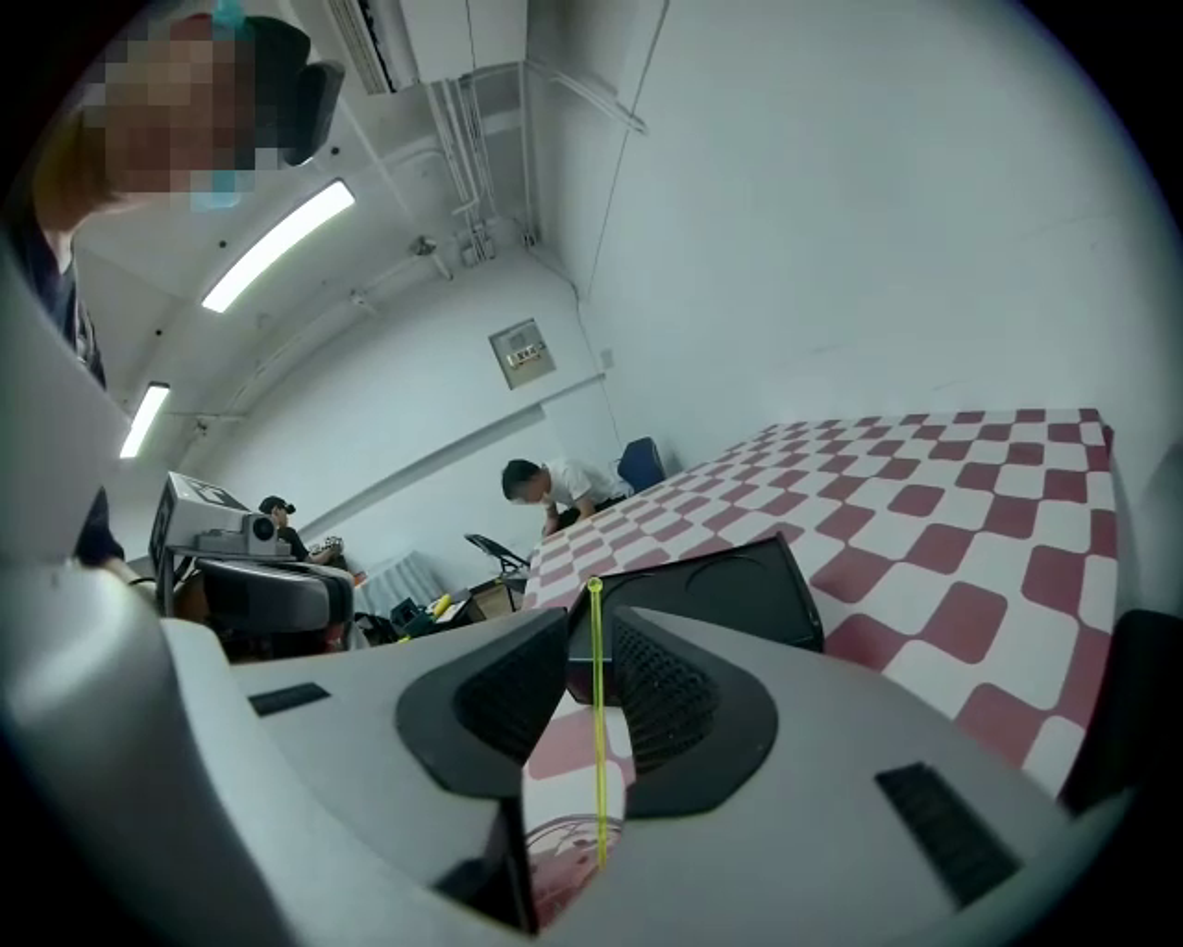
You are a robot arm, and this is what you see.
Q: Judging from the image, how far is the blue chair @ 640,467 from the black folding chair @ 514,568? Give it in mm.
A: 1151 mm.
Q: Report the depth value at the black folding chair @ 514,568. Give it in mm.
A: 1797 mm.
